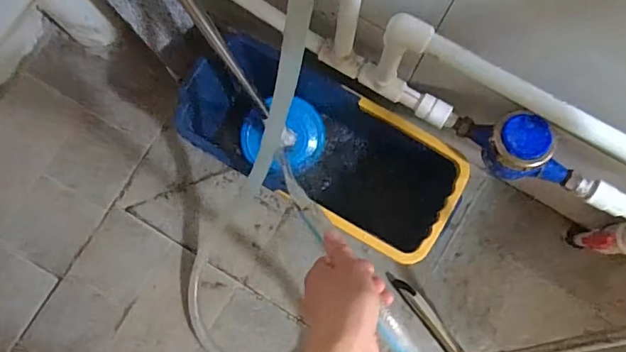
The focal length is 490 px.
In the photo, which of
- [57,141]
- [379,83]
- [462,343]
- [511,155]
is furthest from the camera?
[57,141]

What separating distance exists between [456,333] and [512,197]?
0.277m

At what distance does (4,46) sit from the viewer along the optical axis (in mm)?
938

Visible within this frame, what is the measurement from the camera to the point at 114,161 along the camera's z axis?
989 millimetres

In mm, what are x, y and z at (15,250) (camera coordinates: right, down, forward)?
(-571, 144, 932)

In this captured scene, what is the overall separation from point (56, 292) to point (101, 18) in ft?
1.707

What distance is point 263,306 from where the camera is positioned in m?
0.917

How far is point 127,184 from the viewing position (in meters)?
0.947

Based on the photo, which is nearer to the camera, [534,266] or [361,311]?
[361,311]

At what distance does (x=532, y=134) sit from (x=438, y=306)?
0.401 meters

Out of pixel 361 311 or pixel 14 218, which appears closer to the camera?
pixel 361 311

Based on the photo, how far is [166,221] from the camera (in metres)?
0.934

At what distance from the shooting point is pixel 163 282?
2.993ft

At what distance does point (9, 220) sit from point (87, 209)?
147mm

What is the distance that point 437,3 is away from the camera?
25.72 inches

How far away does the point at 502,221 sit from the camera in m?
0.928

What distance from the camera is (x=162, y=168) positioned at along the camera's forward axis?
941 mm

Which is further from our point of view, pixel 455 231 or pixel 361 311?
pixel 455 231

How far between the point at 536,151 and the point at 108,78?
31.39 inches

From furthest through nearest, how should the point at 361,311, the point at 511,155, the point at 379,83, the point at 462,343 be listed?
1. the point at 462,343
2. the point at 379,83
3. the point at 511,155
4. the point at 361,311

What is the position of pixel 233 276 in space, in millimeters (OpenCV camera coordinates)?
(-149, 189, 913)

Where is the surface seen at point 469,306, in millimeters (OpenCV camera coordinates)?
(288, 239, 893)

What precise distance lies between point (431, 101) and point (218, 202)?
0.435m
